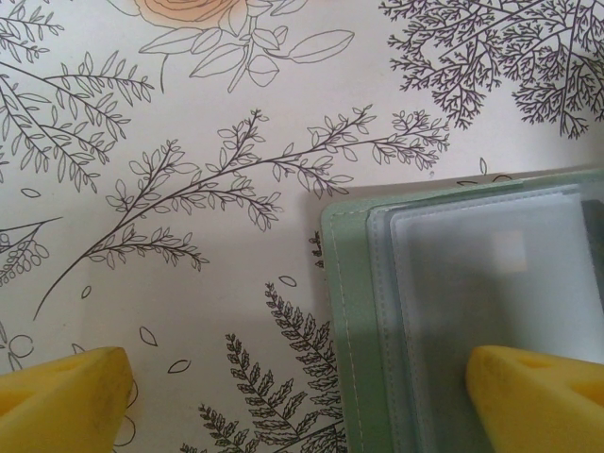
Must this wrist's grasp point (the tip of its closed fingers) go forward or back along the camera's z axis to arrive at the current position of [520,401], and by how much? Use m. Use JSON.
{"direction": "back", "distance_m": 0.017}

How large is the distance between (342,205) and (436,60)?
0.171ft

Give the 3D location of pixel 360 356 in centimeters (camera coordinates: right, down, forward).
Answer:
(1.5, 3.5, 10.0)

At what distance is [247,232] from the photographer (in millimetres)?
106

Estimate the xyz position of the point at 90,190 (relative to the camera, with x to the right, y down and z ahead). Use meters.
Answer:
(-0.063, -0.011, 0.107)

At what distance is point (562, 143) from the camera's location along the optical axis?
107 millimetres

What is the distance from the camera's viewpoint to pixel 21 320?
4.11 inches

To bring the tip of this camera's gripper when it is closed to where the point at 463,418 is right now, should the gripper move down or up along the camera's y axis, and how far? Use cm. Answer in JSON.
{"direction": "down", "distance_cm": 1.7}

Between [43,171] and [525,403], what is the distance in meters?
0.138

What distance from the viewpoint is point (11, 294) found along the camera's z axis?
10.5cm

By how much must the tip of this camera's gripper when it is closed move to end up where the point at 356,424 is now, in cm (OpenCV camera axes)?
(1.2, 2.0, 0.7)

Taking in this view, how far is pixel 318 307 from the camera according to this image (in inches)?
4.09

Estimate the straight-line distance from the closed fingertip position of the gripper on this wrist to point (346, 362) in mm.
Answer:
13

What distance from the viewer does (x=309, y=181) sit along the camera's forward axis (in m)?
0.107

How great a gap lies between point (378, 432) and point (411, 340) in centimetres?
2.7

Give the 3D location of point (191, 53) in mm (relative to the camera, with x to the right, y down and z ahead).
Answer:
(-34, -52, 110)

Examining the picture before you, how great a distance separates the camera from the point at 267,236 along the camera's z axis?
0.106 meters

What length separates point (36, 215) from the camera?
0.107 meters

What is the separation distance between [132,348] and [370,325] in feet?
0.221

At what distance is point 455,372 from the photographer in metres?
0.099
